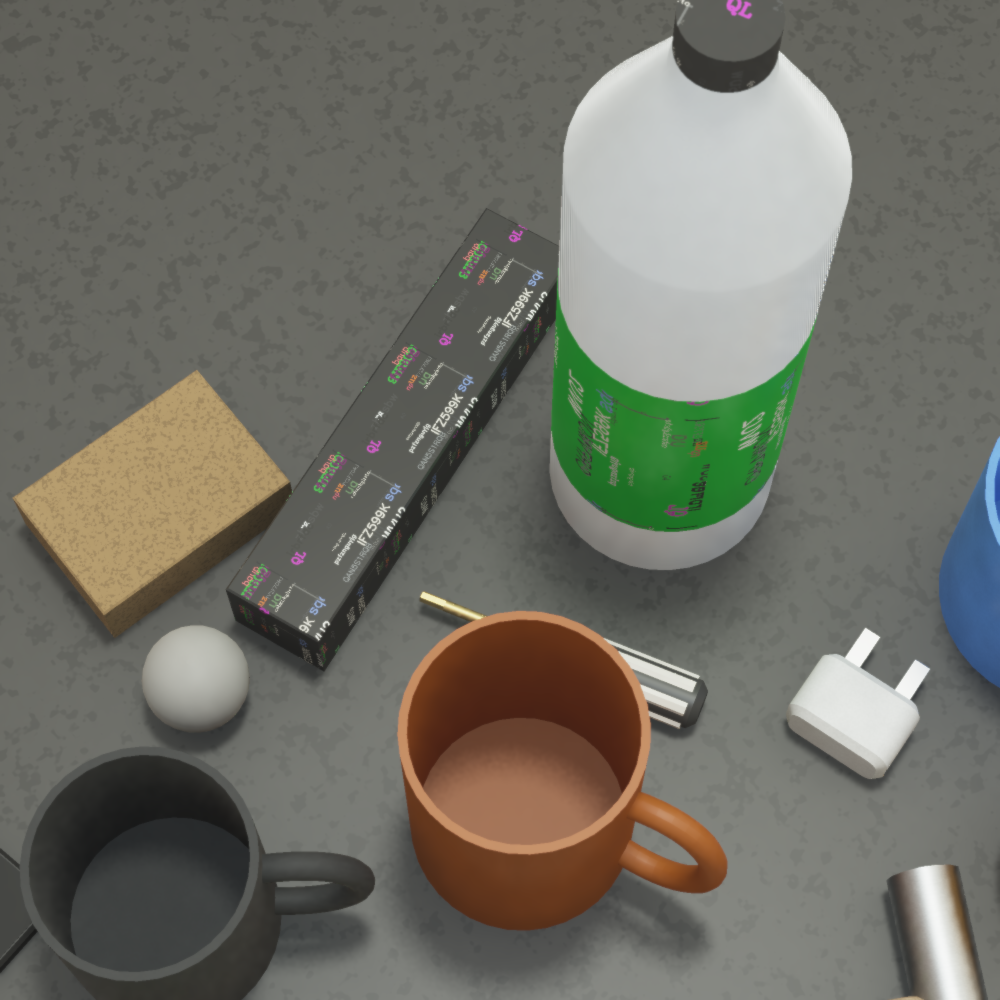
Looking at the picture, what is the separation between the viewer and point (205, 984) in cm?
79.8

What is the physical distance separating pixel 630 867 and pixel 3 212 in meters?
0.381

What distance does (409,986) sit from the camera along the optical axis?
851mm

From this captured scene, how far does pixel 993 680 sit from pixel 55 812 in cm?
35.3

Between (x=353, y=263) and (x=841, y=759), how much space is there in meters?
0.284

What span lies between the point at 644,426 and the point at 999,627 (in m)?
0.162

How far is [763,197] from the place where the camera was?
0.680 metres

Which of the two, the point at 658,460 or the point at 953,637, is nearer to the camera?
the point at 658,460

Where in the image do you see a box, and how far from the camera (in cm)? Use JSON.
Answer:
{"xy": [399, 442], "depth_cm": 89.4}

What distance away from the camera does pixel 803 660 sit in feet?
2.947

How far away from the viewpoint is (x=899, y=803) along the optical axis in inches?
34.52

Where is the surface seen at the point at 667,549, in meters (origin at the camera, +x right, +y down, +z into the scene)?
(0.064, 0.019, 0.892)

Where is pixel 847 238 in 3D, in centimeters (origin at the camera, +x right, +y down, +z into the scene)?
(14.3, -10.8, 96.9)

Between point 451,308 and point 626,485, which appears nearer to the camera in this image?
point 626,485

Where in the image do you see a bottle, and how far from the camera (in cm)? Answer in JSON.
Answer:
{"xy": [689, 283], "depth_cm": 69.7}

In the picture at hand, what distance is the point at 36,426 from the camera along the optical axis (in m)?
0.937

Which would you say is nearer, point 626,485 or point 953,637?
point 626,485

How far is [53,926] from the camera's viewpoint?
810mm

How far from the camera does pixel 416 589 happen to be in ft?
2.985
